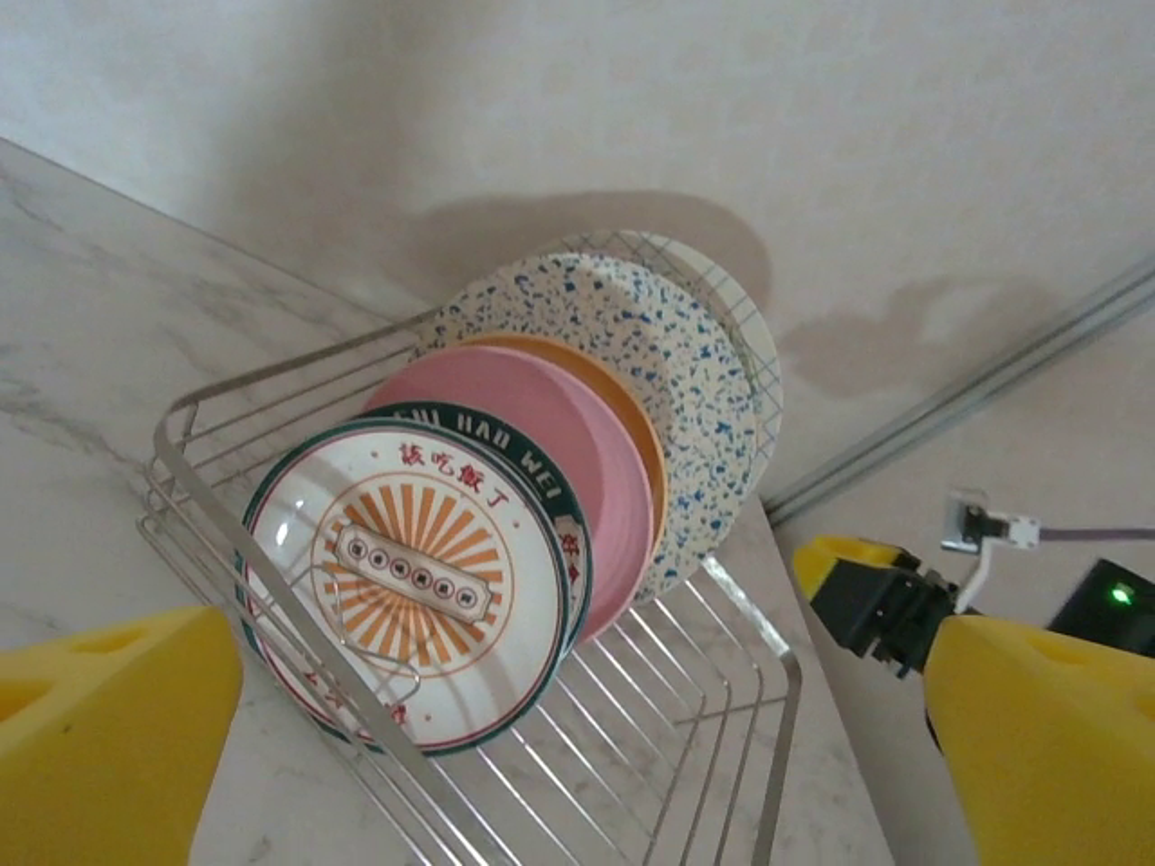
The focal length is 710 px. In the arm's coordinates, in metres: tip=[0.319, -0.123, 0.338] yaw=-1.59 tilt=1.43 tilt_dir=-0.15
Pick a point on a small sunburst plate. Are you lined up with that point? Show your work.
Small sunburst plate: at (412, 605)
Going straight down, the gripper lands: below the image
Offset right in the image: about 0.084 m
Offset up in the image: about 0.169 m
Image right, in the arm's axes = (cos(yaw), sin(yaw)) = (cos(-1.59), sin(-1.59)) = (-0.019, -1.000)
Image up, in the arm's axes = (-sin(yaw), cos(yaw)) = (1.000, -0.019)
Move = offset right * image right + offset up * image up = 0.084 * (-0.019, -1.000) + 0.169 * (1.000, -0.019) = (0.167, -0.087) m
Target = tip + move = (0.319, -0.123) + (0.167, -0.087) = (0.486, -0.210) m
Distance to move = sqrt(0.167^2 + (-0.087)^2) = 0.188 m
Lined up (within 0.02 m)? 0.188 >= 0.02, so no
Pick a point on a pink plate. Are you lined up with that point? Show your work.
Pink plate: at (589, 460)
Going straight down, the gripper lands: below the image
Offset right in the image: about 0.132 m
Offset up in the image: about 0.246 m
Image right, in the arm's axes = (cos(yaw), sin(yaw)) = (cos(-1.59), sin(-1.59)) = (-0.019, -1.000)
Image up, in the arm's axes = (-sin(yaw), cos(yaw)) = (1.000, -0.019)
Move = offset right * image right + offset up * image up = 0.132 * (-0.019, -1.000) + 0.246 * (1.000, -0.019) = (0.243, -0.137) m
Target = tip + move = (0.319, -0.123) + (0.243, -0.137) = (0.562, -0.260) m
Distance to move = sqrt(0.243^2 + (-0.137)^2) = 0.279 m
Lined up (within 0.02 m)? 0.279 >= 0.02, so no
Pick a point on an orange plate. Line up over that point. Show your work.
Orange plate: at (645, 433)
Going straight down, the gripper lands: below the image
Offset right in the image: about 0.156 m
Offset up in the image: about 0.267 m
Image right, in the arm's axes = (cos(yaw), sin(yaw)) = (cos(-1.59), sin(-1.59)) = (-0.019, -1.000)
Image up, in the arm's axes = (-sin(yaw), cos(yaw)) = (1.000, -0.019)
Move = offset right * image right + offset up * image up = 0.156 * (-0.019, -1.000) + 0.267 * (1.000, -0.019) = (0.264, -0.161) m
Target = tip + move = (0.319, -0.123) + (0.264, -0.161) = (0.583, -0.284) m
Distance to move = sqrt(0.264^2 + (-0.161)^2) = 0.309 m
Already lined up (within 0.02 m)? 0.309 >= 0.02, so no
